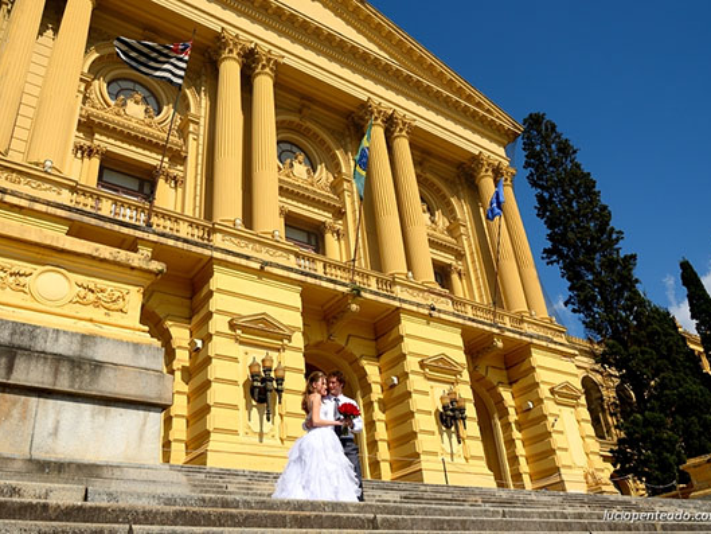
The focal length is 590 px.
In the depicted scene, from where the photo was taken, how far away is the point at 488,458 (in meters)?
21.8

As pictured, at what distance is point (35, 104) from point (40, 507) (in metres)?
16.3

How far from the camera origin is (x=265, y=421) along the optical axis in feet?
45.9

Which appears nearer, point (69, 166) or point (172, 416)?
point (172, 416)

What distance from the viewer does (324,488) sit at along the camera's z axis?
248 inches

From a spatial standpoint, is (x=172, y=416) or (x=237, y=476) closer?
(x=237, y=476)

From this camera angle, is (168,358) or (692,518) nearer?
(692,518)

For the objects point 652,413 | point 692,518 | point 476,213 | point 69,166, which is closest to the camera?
point 692,518

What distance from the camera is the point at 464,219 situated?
27.6 m

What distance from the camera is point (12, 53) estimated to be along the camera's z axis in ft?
51.4

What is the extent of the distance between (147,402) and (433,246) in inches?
817

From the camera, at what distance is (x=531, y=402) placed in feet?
70.4

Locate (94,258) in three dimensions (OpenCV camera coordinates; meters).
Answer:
(-2.95, -0.09, 6.64)

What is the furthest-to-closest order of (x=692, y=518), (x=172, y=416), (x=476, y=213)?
(x=476, y=213)
(x=172, y=416)
(x=692, y=518)

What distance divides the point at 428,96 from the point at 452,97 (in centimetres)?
122

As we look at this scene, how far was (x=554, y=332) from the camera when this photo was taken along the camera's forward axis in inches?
932

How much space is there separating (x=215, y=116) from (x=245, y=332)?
9.02 metres

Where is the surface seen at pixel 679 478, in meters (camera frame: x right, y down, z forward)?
(11.55, 7.53, 21.18)

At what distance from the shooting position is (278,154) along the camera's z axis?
23.0 meters

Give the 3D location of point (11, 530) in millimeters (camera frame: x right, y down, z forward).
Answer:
(-1785, 1367, 3038)

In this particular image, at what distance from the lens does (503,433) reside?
71.5 ft

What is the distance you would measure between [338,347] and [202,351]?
5127mm

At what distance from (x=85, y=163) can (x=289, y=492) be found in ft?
47.9
